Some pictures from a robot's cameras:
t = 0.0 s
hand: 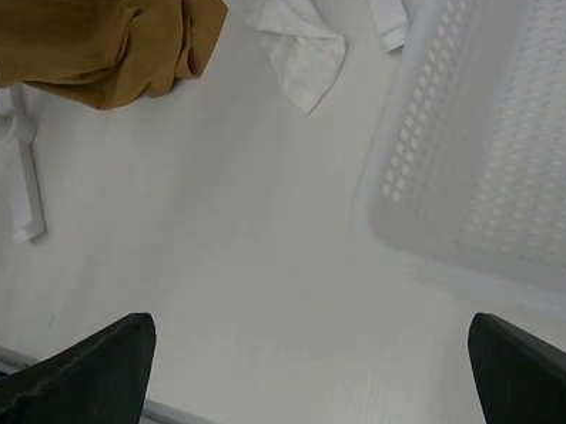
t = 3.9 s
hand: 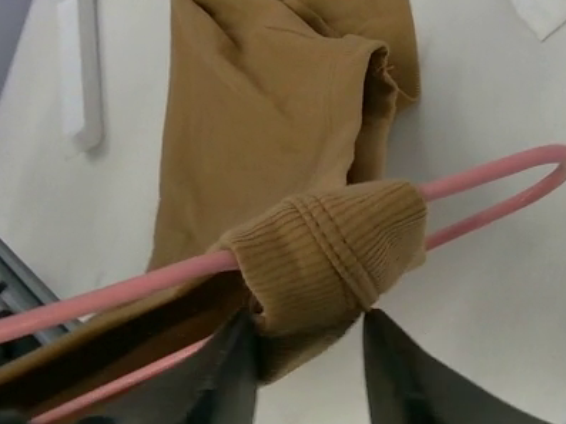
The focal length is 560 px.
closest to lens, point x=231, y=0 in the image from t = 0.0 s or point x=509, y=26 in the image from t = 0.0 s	Point x=509, y=26 in the image from t = 0.0 s.
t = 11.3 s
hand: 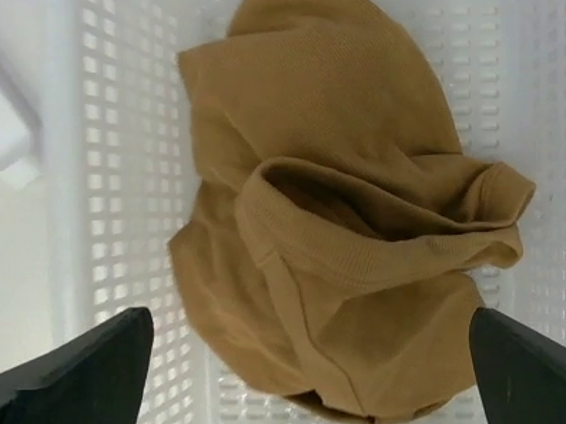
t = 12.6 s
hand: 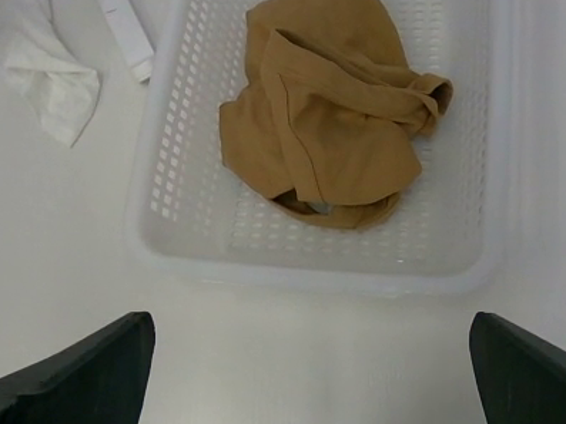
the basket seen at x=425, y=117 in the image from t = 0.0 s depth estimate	40.1 centimeters.
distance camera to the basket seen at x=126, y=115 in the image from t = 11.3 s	27.5 centimeters.
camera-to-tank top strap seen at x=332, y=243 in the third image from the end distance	12.5 centimeters.
